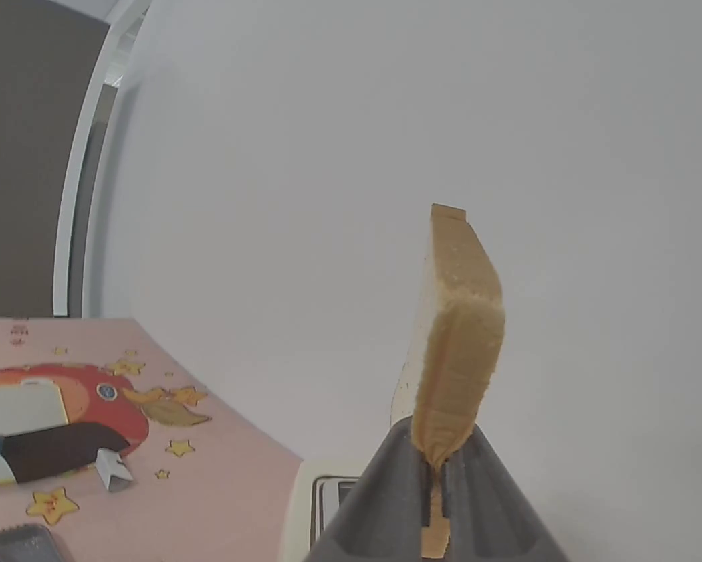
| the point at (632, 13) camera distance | 20.9 cm |
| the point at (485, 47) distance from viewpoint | 31.9 cm |
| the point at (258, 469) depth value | 47.1 cm |
